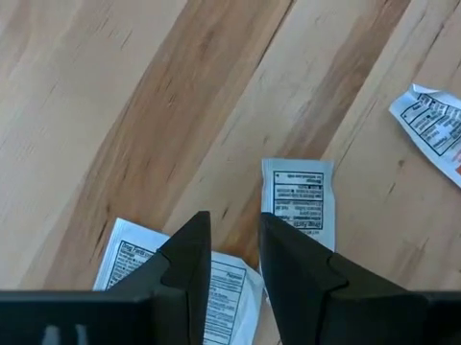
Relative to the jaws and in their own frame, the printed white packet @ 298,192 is 3 cm to the right, 0 cm up and 3 cm forward.
